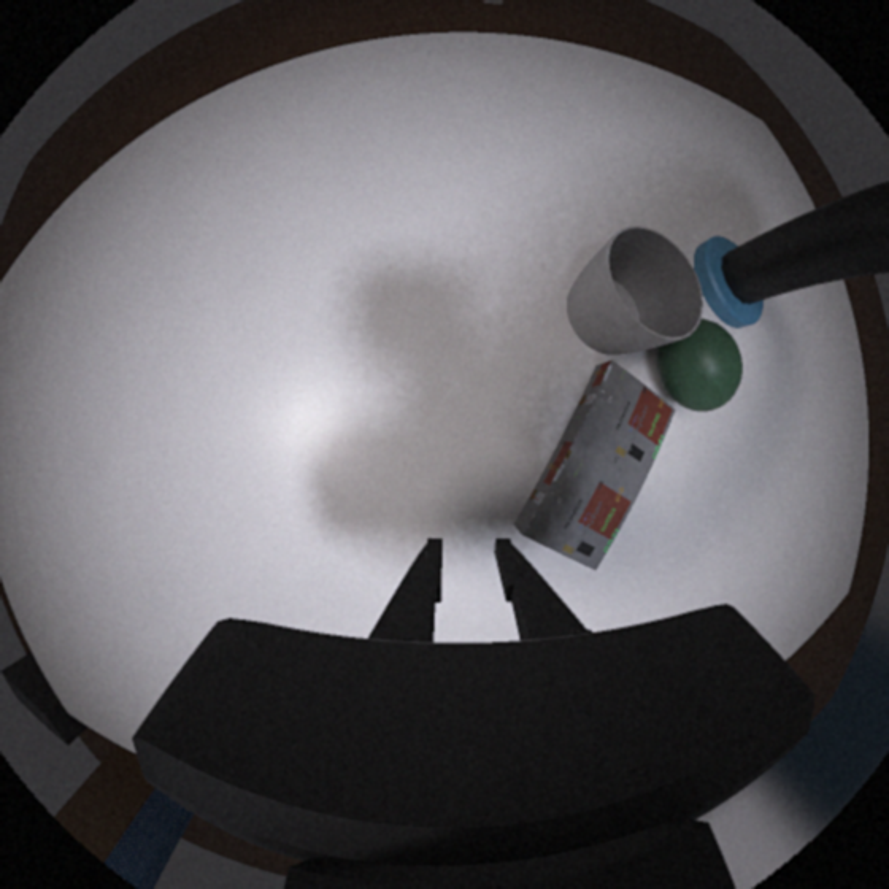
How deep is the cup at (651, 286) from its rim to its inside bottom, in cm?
7

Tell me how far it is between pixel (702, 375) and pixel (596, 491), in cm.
10

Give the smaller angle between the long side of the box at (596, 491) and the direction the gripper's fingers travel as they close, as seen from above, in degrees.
62

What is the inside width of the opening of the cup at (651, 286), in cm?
7

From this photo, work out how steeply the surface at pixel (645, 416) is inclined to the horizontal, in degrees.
0

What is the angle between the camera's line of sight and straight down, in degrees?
4

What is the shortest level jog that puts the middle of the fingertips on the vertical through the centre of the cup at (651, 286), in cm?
17

